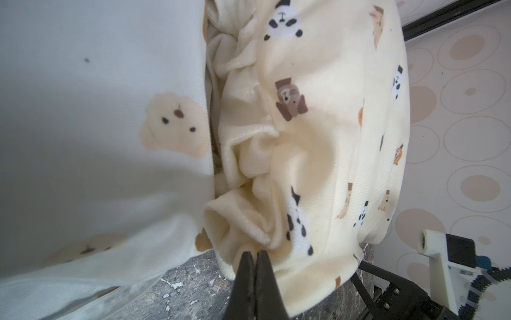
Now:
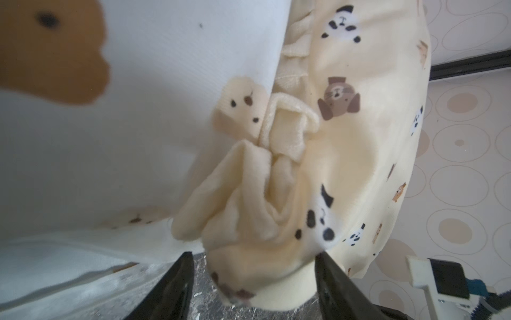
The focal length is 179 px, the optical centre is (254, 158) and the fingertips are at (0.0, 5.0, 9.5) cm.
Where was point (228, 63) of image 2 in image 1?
[141, 86]
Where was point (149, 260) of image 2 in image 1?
[124, 282]
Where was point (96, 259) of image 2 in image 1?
[76, 288]
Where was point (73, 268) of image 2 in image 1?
[58, 300]
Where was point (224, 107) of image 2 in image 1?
[155, 126]
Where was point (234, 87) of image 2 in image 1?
[158, 105]
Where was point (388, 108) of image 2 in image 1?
[335, 99]
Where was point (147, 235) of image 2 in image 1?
[113, 260]
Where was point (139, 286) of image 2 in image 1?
[124, 306]
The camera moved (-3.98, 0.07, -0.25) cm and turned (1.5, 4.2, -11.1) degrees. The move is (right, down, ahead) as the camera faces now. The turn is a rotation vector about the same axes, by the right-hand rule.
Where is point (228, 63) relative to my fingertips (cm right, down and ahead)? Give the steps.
Same point in image 1: (141, 86)
Lens distortion: small
Corrected for the turn = (141, 86) rotated by (-1.5, -4.2, 11.1) degrees = (140, 66)
Disparity in x = 140 - 228 = -88 px
Pixels from centre = 140 - 254 = -114 px
Depth = (focal length × move right - pixels from centre × move ahead) / disparity = (179 × (-3.98) - (-114) × (-0.25)) / (-88) = (-712.42 - 28.5) / (-88) = -740.92 / (-88) = 8.4 cm
Right of the camera ≈ -1.2 cm
Down from the camera ≈ -4.2 cm
Offset = (right, down, depth) - fingertips = (-1.2, -4.2, 8.4) - (0.0, 5.0, 9.5) = (-1.2, -9.2, -1.1) cm
Between the fingers? no
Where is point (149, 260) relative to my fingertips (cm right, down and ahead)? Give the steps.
Same point in image 1: (124, 282)
Lens distortion: small
Corrected for the turn = (124, 282) rotated by (-1.5, -4.2, 11.1) degrees = (76, 266)
Disparity in x = 76 - 149 = -73 px
Pixels from centre = 76 - 254 = -178 px
Depth = (focal length × move right - pixels from centre × move ahead) / disparity = (179 × (-3.98) - (-178) × (-0.25)) / (-73) = (-712.42 - 44.5) / (-73) = -756.92 / (-73) = 10.4 cm
Right of the camera ≈ -6.1 cm
Down from the camera ≈ 5.5 cm
Offset = (right, down, depth) - fingertips = (-6.1, 5.5, 10.4) - (0.0, 5.0, 9.5) = (-6.1, 0.5, 0.9) cm
Between the fingers? no
